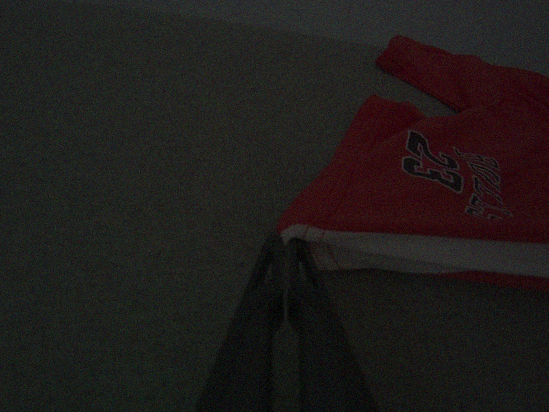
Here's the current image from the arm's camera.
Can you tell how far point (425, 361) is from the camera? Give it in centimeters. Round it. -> 12 centimeters or so.
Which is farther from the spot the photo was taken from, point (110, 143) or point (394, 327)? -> It's point (110, 143).
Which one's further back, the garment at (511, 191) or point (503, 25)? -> Point (503, 25) is further.
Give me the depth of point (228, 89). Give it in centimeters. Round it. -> Roughly 21 centimeters.
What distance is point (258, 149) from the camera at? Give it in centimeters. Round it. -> The camera is 17 centimeters from point (258, 149).
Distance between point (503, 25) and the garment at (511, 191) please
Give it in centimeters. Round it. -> My estimate is 49 centimeters.
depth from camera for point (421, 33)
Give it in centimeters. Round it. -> I'd say 46 centimeters.
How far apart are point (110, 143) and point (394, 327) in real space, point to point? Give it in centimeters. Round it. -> Estimated: 17 centimeters.
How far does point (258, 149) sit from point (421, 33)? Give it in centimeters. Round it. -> Estimated: 46 centimeters.
